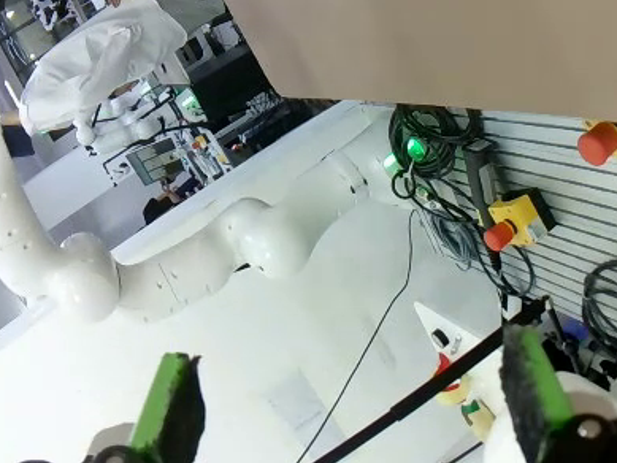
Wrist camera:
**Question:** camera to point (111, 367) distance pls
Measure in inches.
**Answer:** 76.7in from the camera.

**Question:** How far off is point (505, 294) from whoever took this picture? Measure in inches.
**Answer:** It's 43.2in away.

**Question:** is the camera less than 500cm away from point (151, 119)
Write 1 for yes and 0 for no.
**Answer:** 1

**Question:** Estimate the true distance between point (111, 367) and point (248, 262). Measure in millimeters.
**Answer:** It's about 1198mm.

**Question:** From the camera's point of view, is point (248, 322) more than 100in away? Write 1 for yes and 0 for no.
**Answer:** 0

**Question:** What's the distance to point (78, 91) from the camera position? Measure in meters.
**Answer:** Estimated at 1.741m.

